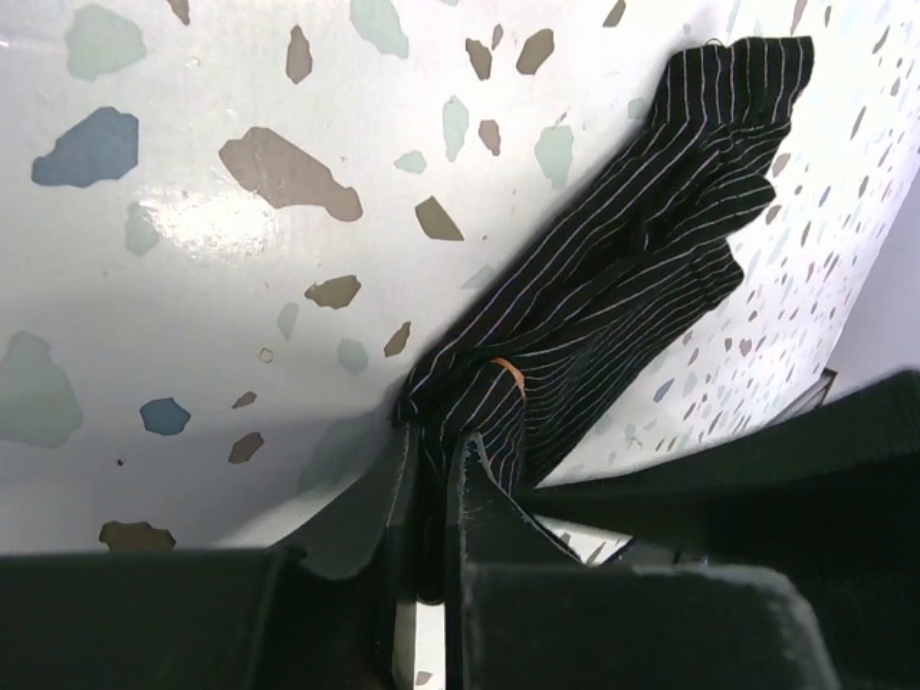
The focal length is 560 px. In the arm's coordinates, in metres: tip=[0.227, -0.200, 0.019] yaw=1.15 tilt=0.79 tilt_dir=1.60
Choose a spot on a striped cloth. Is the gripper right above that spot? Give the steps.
Striped cloth: at (634, 262)
Going straight down, the gripper lands at: (406, 418)
Offset right in the image ≈ 0.076 m
Offset up in the image ≈ 0.033 m
Image right, in the arm's axes = (cos(yaw), sin(yaw)) = (cos(1.15), sin(1.15)) = (0.408, 0.913)
Image up, in the arm's axes = (-sin(yaw), cos(yaw)) = (-0.913, 0.408)
Move = offset right · image right + offset up · image up = 0.076 · (0.408, 0.913) + 0.033 · (-0.913, 0.408) = (0.001, 0.083) m
New position = tip + move = (0.227, -0.200) + (0.001, 0.083) = (0.228, -0.117) m
Length of the move = √(0.001² + 0.083²) = 0.083 m
Lined up (within 0.02 m)? 0.083 ≥ 0.02, so no
